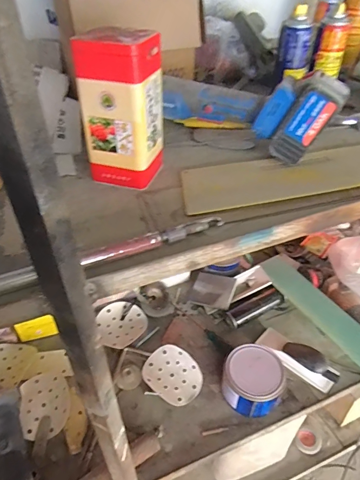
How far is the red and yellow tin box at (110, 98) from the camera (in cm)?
44.1
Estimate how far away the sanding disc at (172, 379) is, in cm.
86.9
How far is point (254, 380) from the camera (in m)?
0.769
